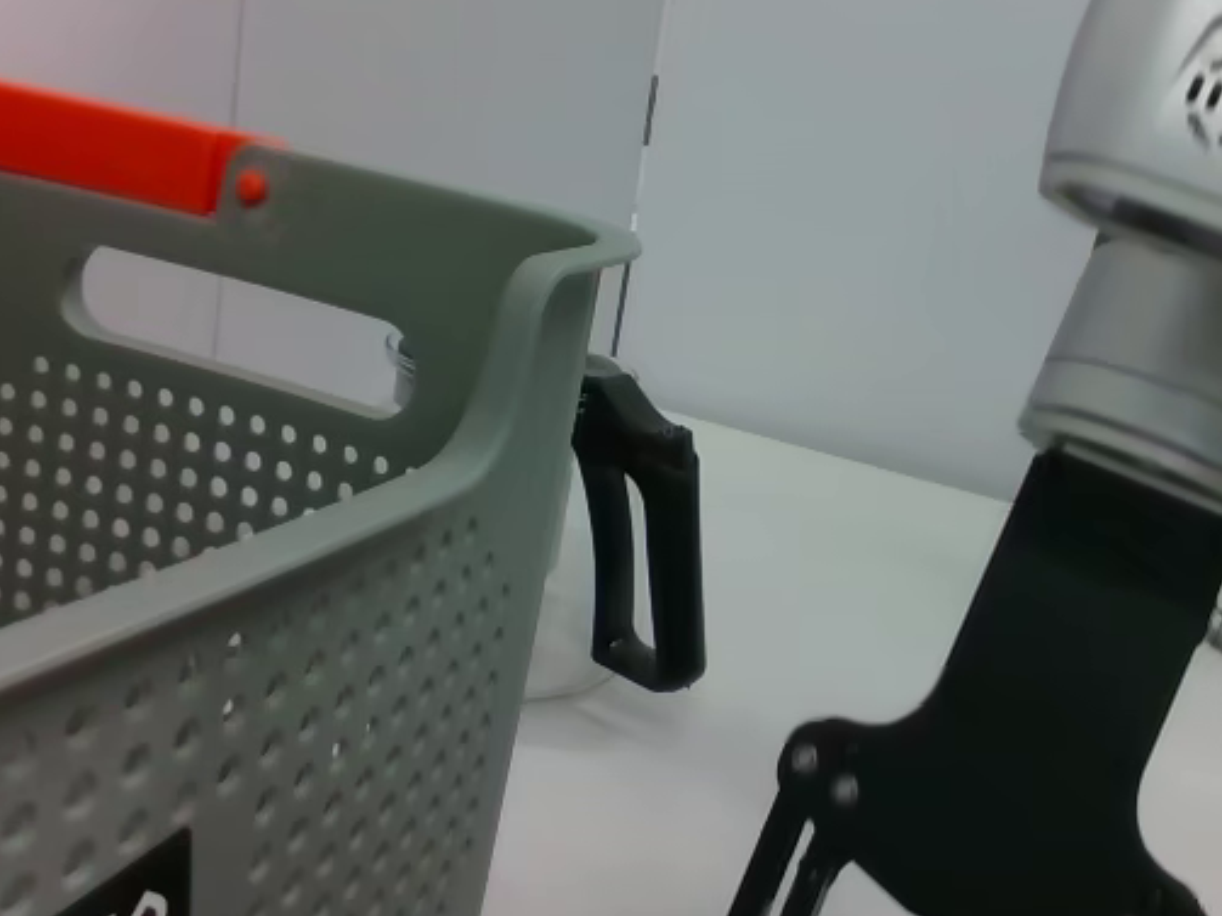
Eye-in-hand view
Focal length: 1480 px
How long is the black handle at 628,440?
1: 0.41 m
2: 0.11 m
3: 0.05 m
4: 0.21 m
2
